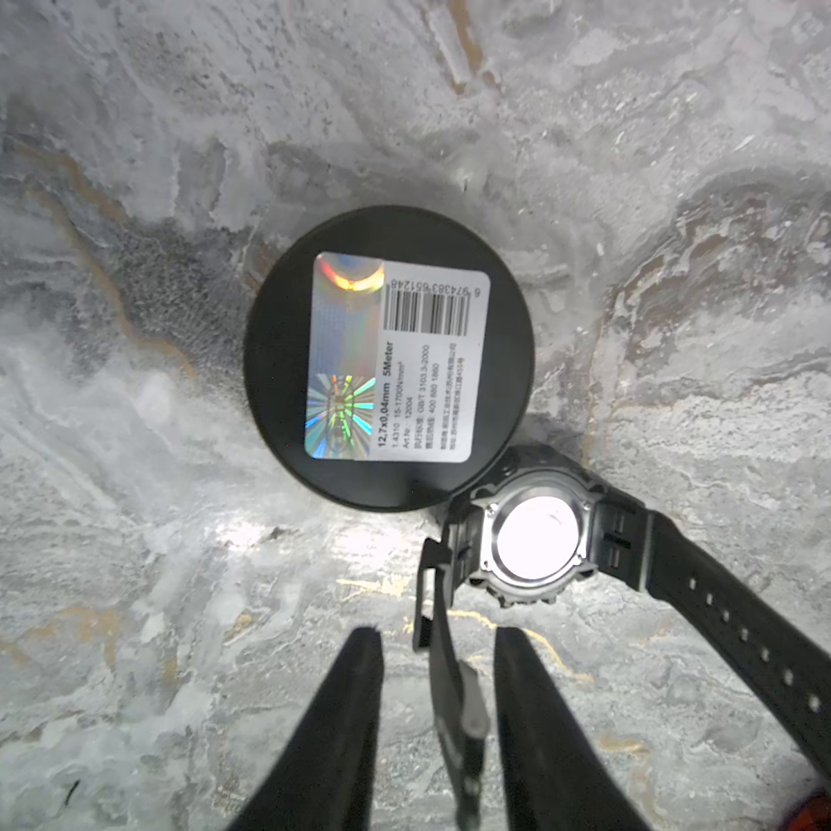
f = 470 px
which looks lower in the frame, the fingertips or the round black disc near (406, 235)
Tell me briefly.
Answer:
In the frame, the fingertips appear lower than the round black disc near (406, 235).
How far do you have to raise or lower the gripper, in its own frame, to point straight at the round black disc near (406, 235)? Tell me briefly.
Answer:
Move the gripper 6.7 centimetres up.
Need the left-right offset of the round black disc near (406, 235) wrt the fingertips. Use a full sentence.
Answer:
The side-to-side move that centers the gripper on the round black disc near (406, 235) is 0.9 centimetres left.
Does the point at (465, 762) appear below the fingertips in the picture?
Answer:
Yes.
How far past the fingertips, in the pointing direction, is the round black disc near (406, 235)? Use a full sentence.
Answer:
The along-axis distance from the fingertips to the round black disc near (406, 235) works out to 6.7 centimetres.
